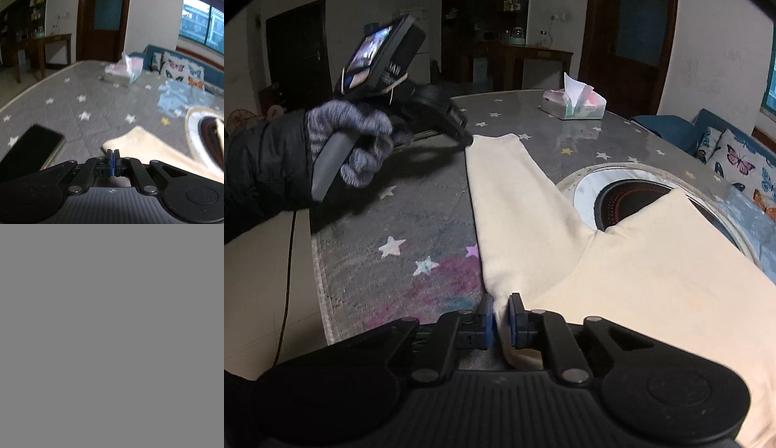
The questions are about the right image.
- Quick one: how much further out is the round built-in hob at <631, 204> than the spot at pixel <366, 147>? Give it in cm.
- 8.9 cm
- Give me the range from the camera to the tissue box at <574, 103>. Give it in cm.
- 46.2 cm
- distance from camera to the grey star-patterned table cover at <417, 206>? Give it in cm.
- 25.6 cm
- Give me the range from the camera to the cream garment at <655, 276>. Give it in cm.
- 20.4 cm
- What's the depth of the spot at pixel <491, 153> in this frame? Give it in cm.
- 33.1 cm
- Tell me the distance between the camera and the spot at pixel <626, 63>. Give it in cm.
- 171.5 cm
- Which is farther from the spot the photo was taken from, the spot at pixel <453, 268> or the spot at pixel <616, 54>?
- The spot at pixel <616, 54>
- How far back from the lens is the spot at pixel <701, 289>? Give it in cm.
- 19.2 cm
